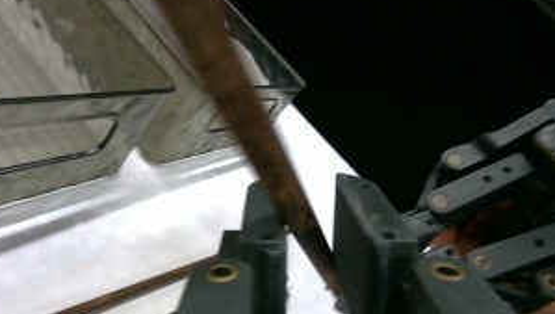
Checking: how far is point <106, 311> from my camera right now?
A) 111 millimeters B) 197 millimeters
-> B) 197 millimeters
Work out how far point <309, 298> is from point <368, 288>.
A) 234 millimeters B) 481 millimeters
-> A) 234 millimeters
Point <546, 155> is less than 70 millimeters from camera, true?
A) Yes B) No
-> B) No
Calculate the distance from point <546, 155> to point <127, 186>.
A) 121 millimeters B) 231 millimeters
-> B) 231 millimeters
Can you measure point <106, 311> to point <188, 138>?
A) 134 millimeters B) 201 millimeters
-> A) 134 millimeters
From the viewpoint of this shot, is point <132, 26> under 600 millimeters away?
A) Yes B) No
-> A) Yes
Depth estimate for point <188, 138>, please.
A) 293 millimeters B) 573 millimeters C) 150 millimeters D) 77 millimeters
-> A) 293 millimeters
